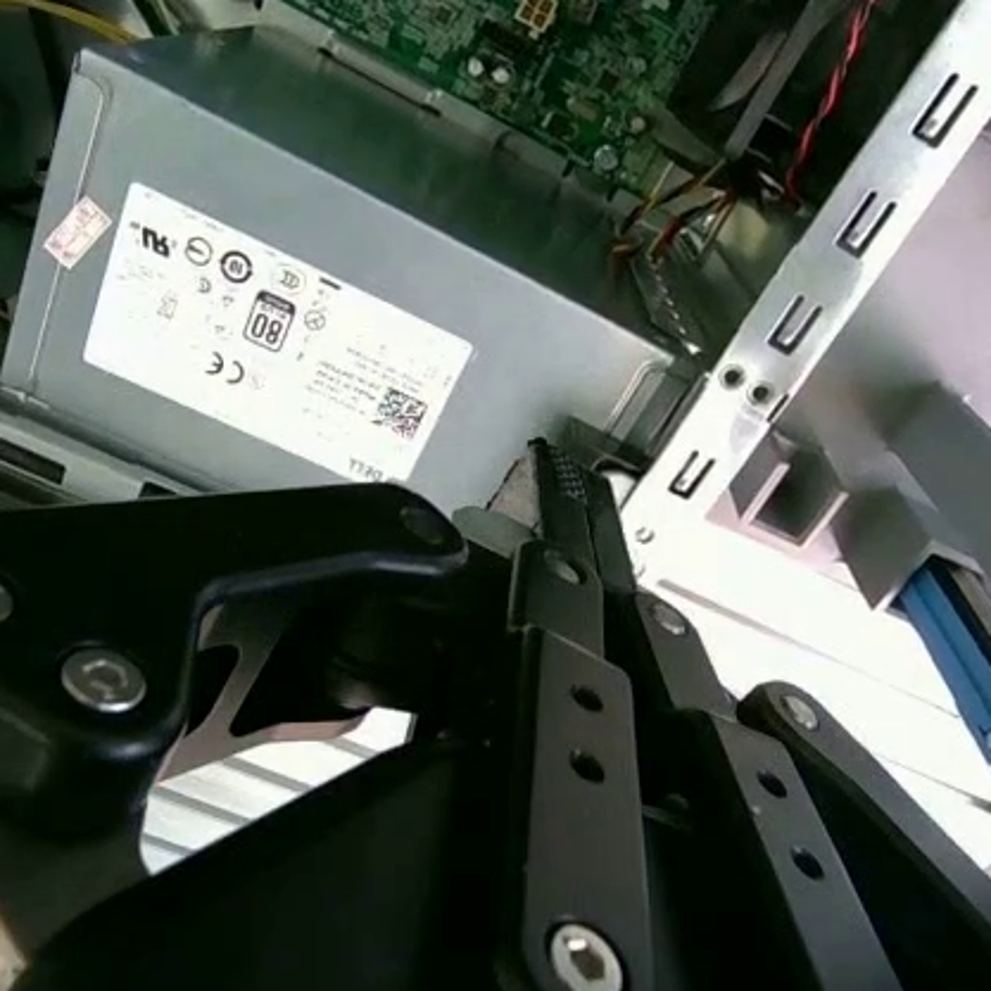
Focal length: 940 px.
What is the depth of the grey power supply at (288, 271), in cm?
19.6
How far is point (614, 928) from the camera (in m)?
0.066
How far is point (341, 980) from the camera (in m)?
0.062
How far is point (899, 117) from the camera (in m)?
0.164
